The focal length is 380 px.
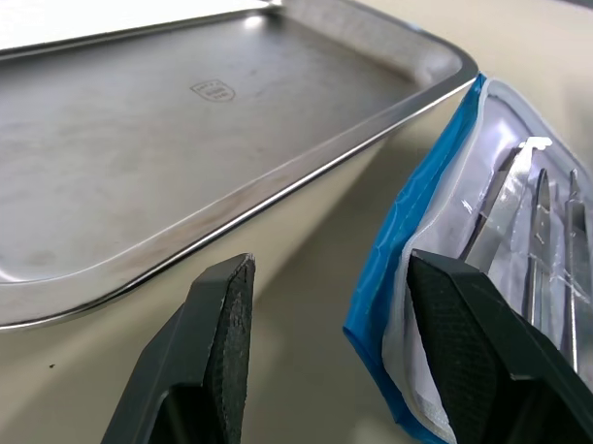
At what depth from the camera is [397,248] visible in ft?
0.32

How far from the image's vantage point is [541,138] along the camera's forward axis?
16.0cm

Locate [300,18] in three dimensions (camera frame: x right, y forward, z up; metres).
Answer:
(0.003, 0.314, 0.168)

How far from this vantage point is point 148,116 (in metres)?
0.19

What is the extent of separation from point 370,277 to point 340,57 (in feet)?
0.74

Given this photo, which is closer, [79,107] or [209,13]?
[79,107]

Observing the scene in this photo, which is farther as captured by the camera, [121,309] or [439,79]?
[439,79]

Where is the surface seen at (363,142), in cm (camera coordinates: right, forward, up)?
(2.8, 15.9, 3.3)

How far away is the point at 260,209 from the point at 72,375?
0.07 m

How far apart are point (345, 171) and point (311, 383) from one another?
0.332 ft

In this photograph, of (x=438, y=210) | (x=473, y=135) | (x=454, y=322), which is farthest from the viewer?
(x=473, y=135)

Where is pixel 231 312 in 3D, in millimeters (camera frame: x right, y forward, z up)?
(-13, 73, -18)

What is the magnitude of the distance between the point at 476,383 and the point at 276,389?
5.5cm

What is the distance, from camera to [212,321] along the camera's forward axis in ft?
0.21

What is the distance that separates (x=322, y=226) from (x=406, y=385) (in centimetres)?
7.4

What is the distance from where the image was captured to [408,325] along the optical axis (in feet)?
0.30

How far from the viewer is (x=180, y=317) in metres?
0.07

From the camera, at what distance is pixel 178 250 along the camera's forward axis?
10.4cm

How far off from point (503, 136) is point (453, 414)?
11.8 cm

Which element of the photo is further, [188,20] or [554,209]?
[188,20]

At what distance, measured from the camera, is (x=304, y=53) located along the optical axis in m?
0.27

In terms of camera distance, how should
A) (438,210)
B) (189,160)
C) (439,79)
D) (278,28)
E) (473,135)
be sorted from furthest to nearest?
(278,28) > (439,79) > (189,160) > (473,135) > (438,210)

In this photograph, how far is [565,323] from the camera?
0.383ft
